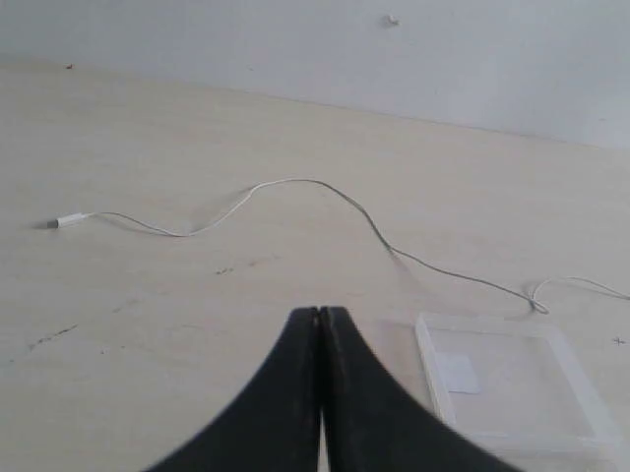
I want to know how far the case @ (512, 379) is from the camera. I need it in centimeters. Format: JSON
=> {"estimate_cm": 34.4}
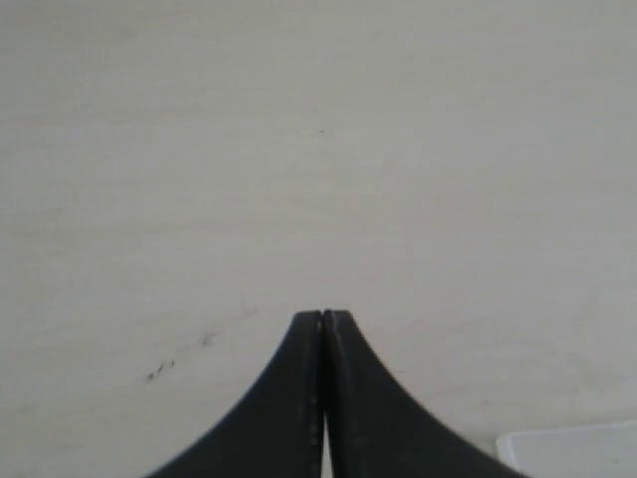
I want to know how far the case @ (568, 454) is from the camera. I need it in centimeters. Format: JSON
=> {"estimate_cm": 21.6}
